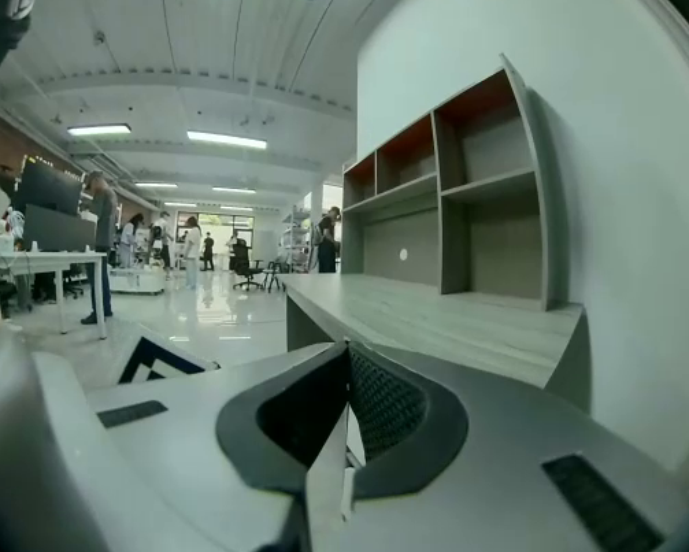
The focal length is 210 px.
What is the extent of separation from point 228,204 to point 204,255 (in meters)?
1.240

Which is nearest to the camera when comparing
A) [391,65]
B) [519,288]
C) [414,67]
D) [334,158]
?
[519,288]

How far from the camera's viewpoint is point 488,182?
14.30 inches

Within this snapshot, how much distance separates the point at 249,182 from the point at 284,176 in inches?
32.54

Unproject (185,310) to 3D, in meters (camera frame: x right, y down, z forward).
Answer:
(-2.095, 0.514, 2.390)

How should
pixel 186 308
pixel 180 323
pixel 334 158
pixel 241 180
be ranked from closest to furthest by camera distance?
pixel 180 323 → pixel 186 308 → pixel 334 158 → pixel 241 180

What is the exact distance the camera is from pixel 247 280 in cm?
454.5

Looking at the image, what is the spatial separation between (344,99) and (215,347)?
3099 millimetres

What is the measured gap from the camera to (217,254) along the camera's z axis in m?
4.132

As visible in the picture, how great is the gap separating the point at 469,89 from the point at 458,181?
254 millimetres

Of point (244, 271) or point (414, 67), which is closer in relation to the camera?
point (414, 67)

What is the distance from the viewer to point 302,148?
3317 millimetres

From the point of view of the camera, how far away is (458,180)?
501mm

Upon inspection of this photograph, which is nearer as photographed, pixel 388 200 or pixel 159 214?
pixel 388 200

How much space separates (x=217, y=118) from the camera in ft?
7.367

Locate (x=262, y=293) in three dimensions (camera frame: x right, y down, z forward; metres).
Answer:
(-1.483, 0.345, 3.645)

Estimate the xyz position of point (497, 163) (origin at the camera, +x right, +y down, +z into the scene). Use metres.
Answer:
(0.414, -0.287, 0.424)

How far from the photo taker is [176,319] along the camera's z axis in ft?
6.668

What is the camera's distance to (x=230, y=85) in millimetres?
1587

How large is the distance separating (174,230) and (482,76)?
220.10 inches

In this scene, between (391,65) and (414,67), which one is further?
(391,65)

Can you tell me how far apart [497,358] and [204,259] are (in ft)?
16.340

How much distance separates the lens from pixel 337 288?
24.08 inches
